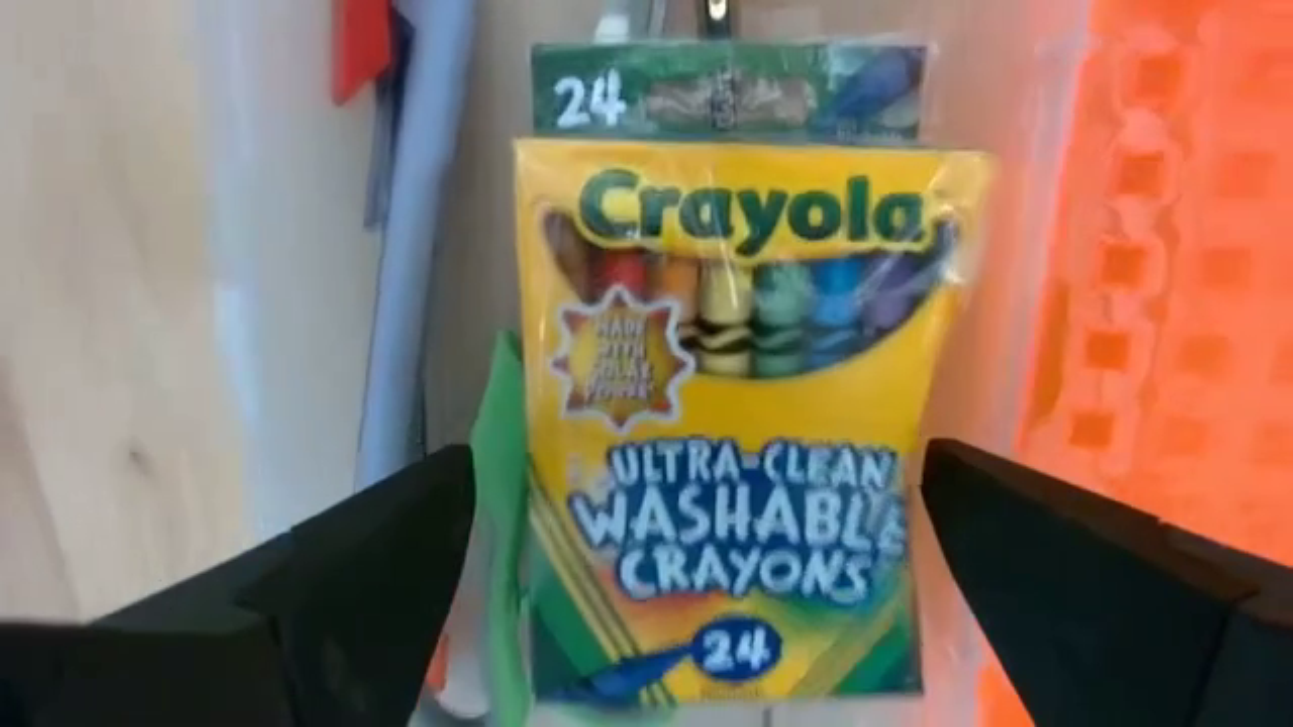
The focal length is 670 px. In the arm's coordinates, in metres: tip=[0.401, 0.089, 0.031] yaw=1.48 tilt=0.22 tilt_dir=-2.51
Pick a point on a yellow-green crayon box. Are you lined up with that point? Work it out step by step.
Yellow-green crayon box: pixel (738, 404)
Spot straight below the gripper: (708, 479)
Gap right in the picture ~ 0.005 m
Gap up in the picture ~ 0.014 m
Picture right, in the arm's axes = (cos(yaw), sin(yaw)) = (cos(1.48), sin(1.48)) = (0.091, 0.996)
Picture up, in the arm's axes = (-sin(yaw), cos(yaw)) = (-0.996, 0.091)
Move = gap right * picture right + gap up * picture up = 0.005 * (0.091, 0.996) + 0.014 * (-0.996, 0.091) = (-0.013, 0.006) m
New position = tip + move = (0.401, 0.089) + (-0.013, 0.006) = (0.388, 0.095) m
Length of the move = sqrt((-0.013)**2 + 0.006**2) = 0.014 m
Lined up (within 0.02 m)? 0.014 < 0.02, so yes
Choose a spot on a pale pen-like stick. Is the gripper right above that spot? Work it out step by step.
Pale pen-like stick: pixel (405, 202)
Spot straight below the gripper: (708, 479)
Gap right in the picture ~ -0.060 m
Gap up in the picture ~ 0.045 m
Picture right, in the arm's axes = (cos(yaw), sin(yaw)) = (cos(1.48), sin(1.48)) = (0.091, 0.996)
Picture up, in the arm's axes = (-sin(yaw), cos(yaw)) = (-0.996, 0.091)
Move = gap right * picture right + gap up * picture up = -0.060 * (0.091, 0.996) + 0.045 * (-0.996, 0.091) = (-0.050, -0.056) m
New position = tip + move = (0.401, 0.089) + (-0.050, -0.056) = (0.351, 0.033) m
Length of the move = sqrt((-0.050)**2 + (-0.056)**2) = 0.075 m
Lined up (within 0.02 m)? 0.075 >= 0.02, so no
